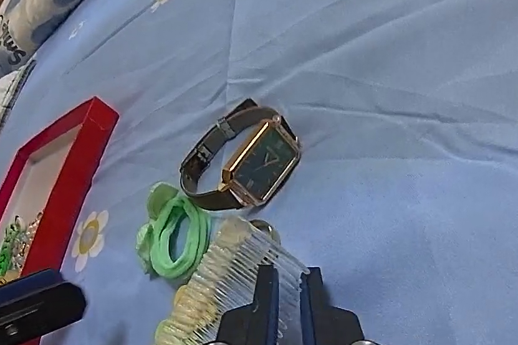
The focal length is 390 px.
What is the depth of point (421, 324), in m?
0.102
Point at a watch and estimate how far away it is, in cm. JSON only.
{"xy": [263, 162], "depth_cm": 15.8}
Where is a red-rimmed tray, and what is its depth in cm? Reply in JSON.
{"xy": [59, 193], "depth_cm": 24.9}
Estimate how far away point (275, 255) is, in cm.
13.9
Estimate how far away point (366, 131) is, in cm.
15.0
